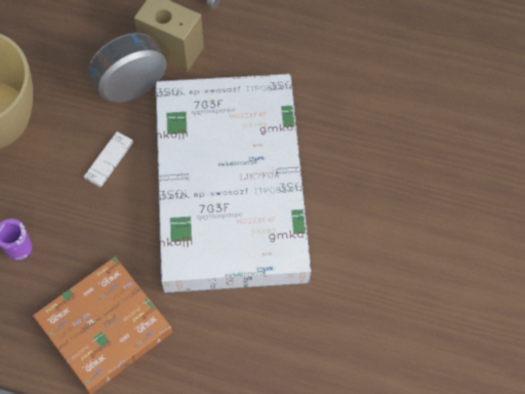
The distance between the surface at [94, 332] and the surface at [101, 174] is 0.19 meters.
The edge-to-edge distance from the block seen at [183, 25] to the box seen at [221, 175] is 0.03 meters.
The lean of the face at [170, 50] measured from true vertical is 0 degrees.
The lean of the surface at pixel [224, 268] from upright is 90 degrees.
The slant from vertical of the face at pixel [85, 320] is 90 degrees.
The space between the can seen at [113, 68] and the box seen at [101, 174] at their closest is 0.04 meters.
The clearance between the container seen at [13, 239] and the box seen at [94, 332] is 0.07 meters.
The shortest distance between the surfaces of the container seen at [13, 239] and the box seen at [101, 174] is 0.09 meters.
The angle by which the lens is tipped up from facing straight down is 25 degrees.
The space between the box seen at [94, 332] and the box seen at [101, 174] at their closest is 0.09 meters.
